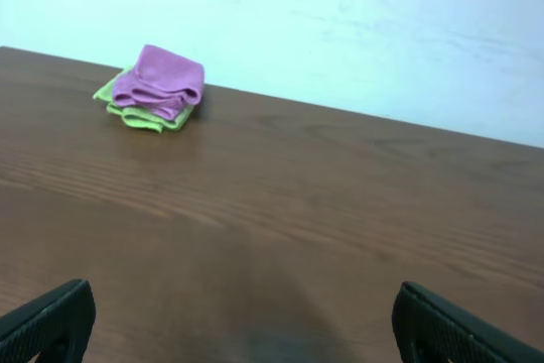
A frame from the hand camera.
the purple cloth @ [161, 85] distance from lens: 45.0 centimeters.
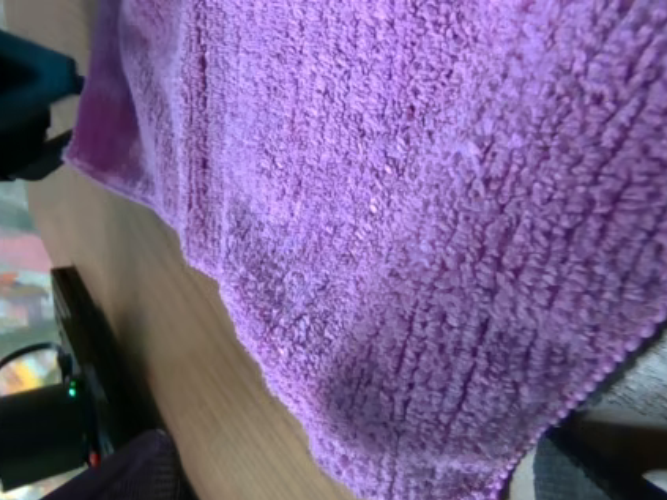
the purple cloth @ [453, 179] distance from lens: 9.7 centimeters.
